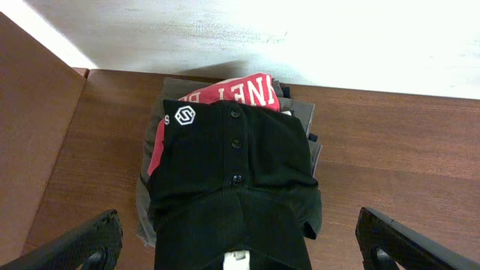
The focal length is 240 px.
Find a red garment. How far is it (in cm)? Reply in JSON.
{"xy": [249, 90], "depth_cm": 34.6}
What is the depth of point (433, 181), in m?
0.402
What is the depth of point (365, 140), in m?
0.433
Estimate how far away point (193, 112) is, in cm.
29.1
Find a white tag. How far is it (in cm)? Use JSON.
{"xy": [241, 255], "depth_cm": 27.6}
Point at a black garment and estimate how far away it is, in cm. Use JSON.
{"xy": [234, 191], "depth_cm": 26.7}
